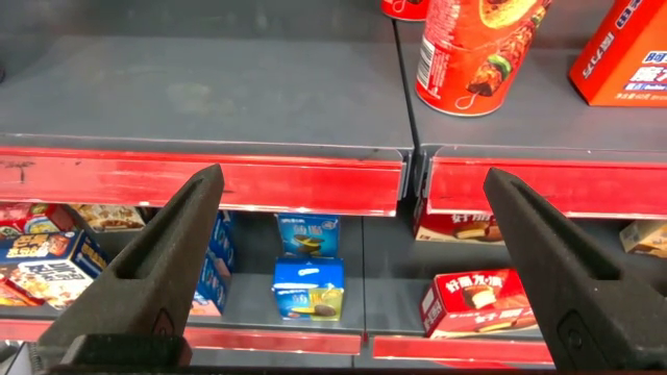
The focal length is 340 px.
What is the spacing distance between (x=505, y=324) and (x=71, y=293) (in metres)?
0.664

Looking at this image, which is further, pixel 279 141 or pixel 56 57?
pixel 56 57

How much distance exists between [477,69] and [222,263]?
0.466 metres

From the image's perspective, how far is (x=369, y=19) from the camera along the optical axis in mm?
337

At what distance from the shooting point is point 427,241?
0.640 meters

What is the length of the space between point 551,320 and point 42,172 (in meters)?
0.296

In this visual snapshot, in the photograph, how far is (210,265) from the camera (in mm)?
488

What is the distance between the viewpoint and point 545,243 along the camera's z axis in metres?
0.088

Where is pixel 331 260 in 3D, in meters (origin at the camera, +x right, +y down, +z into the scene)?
(0.000, 0.106, 0.485)

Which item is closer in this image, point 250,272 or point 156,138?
point 156,138

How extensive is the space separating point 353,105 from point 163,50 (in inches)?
7.33

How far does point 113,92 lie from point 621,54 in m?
0.363

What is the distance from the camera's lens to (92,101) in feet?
0.842

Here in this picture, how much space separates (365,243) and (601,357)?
57.3 cm

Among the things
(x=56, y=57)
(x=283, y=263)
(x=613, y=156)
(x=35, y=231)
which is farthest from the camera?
(x=35, y=231)

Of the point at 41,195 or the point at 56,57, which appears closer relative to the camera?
the point at 41,195

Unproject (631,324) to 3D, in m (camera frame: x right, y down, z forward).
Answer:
(0.059, 0.027, 0.066)

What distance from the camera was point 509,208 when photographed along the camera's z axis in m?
0.107

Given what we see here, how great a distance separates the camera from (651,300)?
0.071 m

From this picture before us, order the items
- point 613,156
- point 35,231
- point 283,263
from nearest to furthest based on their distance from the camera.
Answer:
point 613,156 < point 283,263 < point 35,231

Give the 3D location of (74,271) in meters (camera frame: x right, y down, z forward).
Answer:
(-0.365, 0.120, 0.479)

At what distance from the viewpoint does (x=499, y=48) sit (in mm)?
206

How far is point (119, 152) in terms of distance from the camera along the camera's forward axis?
0.741 feet
